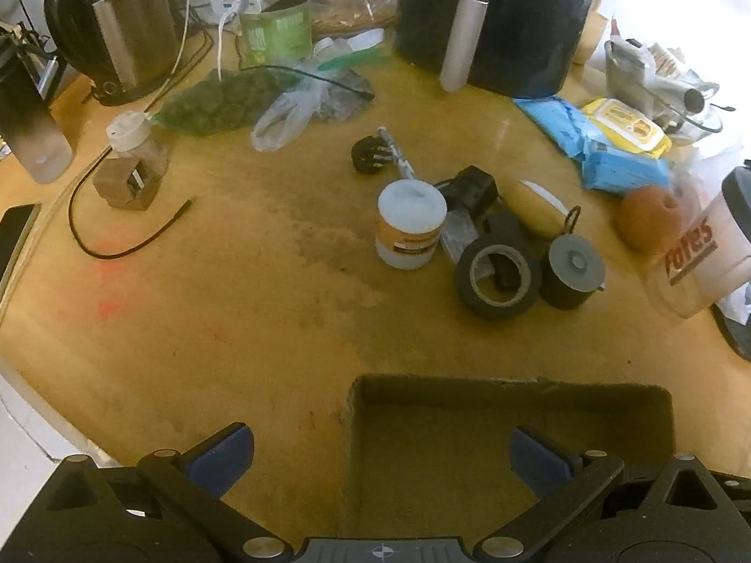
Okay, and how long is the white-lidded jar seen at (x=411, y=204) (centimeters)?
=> 7.6
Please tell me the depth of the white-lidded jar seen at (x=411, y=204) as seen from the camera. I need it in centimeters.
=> 30.4
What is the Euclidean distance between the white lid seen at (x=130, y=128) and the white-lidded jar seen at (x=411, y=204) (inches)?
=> 11.6
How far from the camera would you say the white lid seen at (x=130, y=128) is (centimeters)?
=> 30.8
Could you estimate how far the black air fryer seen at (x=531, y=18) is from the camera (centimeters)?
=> 34.4
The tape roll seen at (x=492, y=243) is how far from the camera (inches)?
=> 12.6
